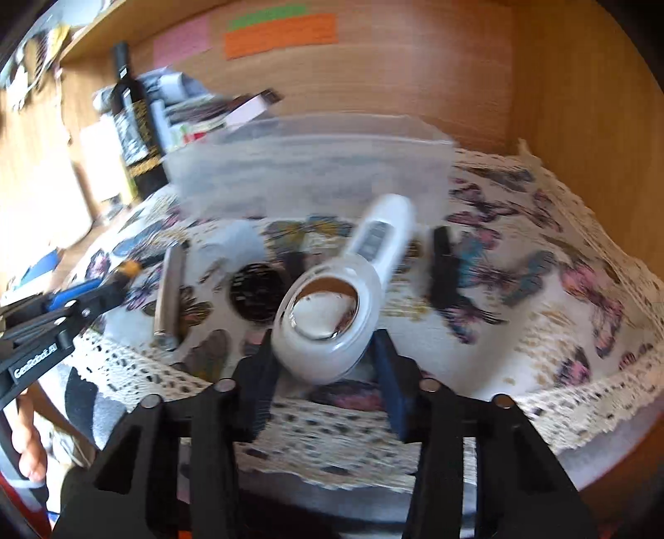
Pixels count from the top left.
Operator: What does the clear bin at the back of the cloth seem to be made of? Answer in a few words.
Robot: Translucent plastic
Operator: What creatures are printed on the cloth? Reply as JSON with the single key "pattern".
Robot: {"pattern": "butterflies"}
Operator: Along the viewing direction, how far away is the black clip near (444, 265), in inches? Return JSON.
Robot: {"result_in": 5.6}
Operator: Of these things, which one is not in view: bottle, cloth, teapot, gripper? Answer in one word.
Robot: Teapot
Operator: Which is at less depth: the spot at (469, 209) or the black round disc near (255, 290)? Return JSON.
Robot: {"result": "black round disc near (255, 290)"}
